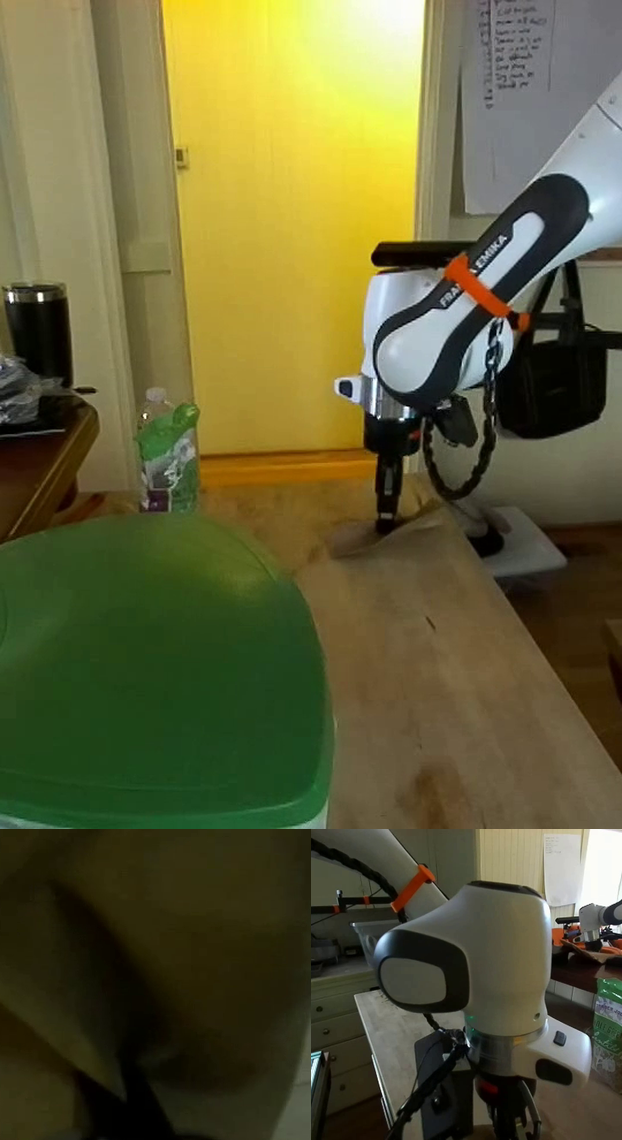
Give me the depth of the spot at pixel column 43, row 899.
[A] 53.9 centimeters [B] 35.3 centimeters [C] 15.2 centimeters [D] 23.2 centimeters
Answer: C
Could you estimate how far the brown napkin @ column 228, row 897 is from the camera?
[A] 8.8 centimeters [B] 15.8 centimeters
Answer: B
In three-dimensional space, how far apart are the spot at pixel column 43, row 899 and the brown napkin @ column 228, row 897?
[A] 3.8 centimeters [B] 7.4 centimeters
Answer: A
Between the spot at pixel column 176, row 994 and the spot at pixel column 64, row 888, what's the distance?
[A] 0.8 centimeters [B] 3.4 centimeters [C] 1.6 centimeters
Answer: B
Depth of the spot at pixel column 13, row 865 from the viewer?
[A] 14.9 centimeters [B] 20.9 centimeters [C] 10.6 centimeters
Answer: A
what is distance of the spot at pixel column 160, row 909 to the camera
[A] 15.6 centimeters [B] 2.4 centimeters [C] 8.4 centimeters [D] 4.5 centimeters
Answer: A
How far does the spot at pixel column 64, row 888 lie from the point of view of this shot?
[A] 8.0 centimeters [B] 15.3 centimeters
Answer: B
